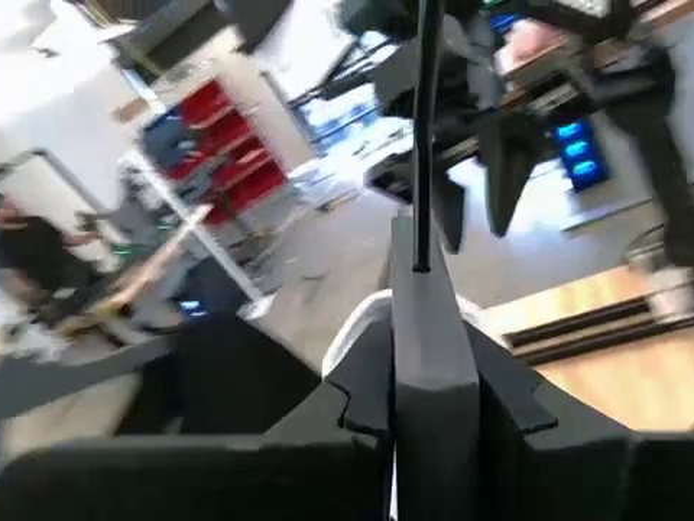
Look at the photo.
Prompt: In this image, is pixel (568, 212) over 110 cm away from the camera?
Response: yes

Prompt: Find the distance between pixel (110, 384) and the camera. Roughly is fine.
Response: approximately 41 cm

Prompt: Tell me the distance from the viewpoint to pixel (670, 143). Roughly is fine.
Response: approximately 54 cm

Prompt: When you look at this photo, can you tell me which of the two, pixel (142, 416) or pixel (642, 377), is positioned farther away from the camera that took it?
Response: pixel (642, 377)

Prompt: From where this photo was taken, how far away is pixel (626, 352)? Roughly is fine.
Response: approximately 70 cm

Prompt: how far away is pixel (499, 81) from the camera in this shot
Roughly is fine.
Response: approximately 32 cm

